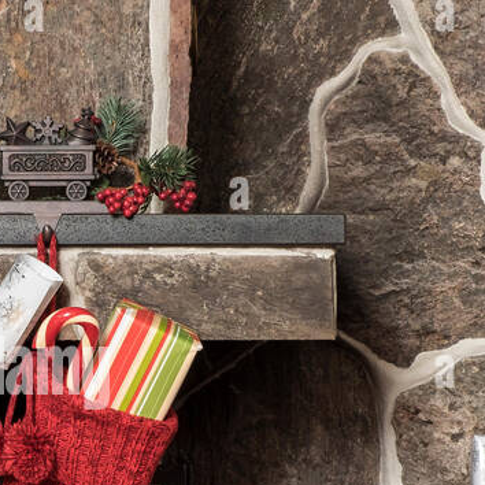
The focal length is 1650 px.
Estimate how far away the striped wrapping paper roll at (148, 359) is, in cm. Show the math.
Edge pixels: (161, 314), (115, 411)
Actual size ≈ 11.8 cm
Size in the image = √((161 - 115)² + (411 - 314)²) = 107 px
Distance from the camera = focal length · actual size / size in the image = 1650 · 11.8 / 107 = 182.0 cm
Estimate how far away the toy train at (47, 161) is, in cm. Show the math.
Edge pixels: (0, 154), (94, 154)
Actual size ≈ 11.1 cm
Size in the image = 94 - 0 = 94 px
Distance from the camera = focal length · actual size / size in the image = 1650 · 11.1 / 94 = 194.8 cm
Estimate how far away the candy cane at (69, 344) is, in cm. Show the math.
Edge pixels: (73, 305), (72, 393)
Actual size ≈ 9.8 cm
Size in the image = √((73 - 72)² + (393 - 305)²) = 88 px
Distance from the camera = focal length · actual size / size in the image = 1650 · 9.8 / 88 = 183.8 cm
